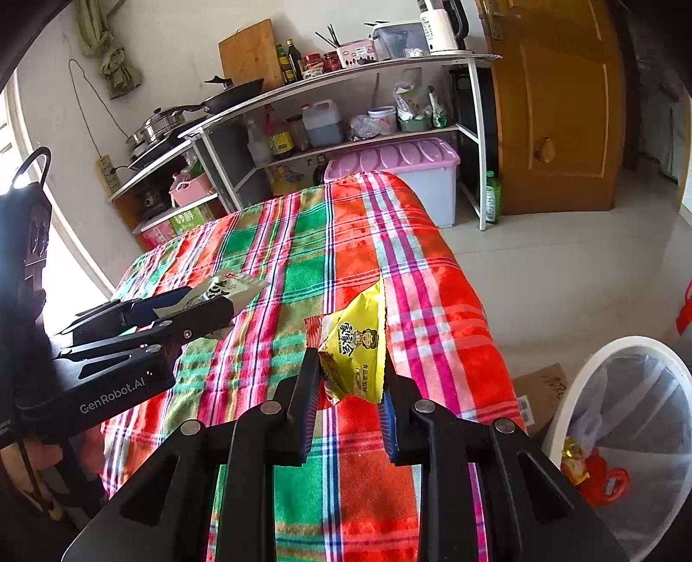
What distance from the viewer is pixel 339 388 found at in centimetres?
11.1

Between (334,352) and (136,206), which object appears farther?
(136,206)

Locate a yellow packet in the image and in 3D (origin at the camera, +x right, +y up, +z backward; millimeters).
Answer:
[357,350], at (5, -23, -103)

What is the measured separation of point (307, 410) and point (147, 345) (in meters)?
0.081

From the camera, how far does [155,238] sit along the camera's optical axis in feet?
3.880

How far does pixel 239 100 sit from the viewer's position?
30.33 inches

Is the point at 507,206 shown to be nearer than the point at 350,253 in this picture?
No

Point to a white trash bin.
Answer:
[623,432]

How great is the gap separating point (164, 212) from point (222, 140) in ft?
1.612

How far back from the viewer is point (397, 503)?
0.108m

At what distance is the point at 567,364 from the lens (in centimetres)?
54.8

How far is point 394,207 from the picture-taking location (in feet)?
1.007

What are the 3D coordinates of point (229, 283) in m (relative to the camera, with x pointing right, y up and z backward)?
(-0.079, 0.006, -0.172)

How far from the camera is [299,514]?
4.42 inches

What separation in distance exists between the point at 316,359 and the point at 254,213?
1.184 feet

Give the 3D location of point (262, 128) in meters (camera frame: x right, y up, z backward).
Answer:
(-0.376, 0.750, -1.017)

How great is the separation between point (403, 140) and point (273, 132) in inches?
23.59

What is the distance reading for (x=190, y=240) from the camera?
42.3 cm

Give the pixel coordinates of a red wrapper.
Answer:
(312, 330)

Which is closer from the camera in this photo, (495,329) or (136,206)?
(495,329)
